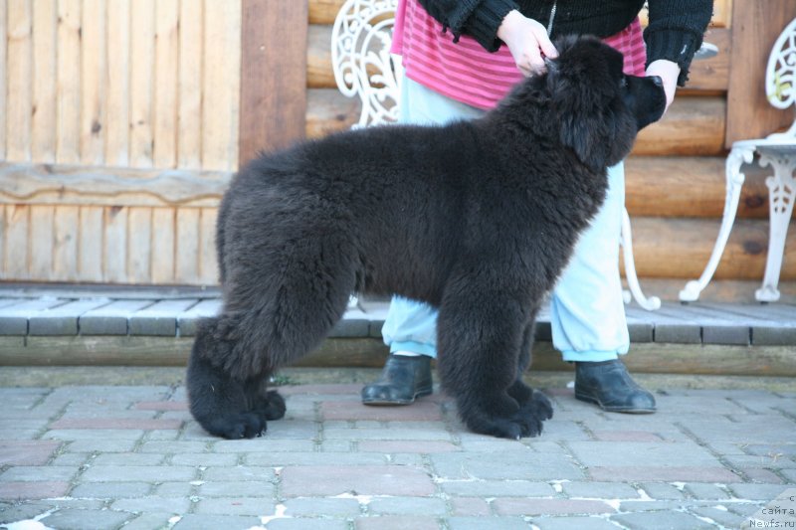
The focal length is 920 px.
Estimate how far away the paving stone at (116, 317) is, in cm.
387.3
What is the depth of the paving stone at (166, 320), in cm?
388.3
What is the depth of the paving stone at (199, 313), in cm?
390.0
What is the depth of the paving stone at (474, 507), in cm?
232.4
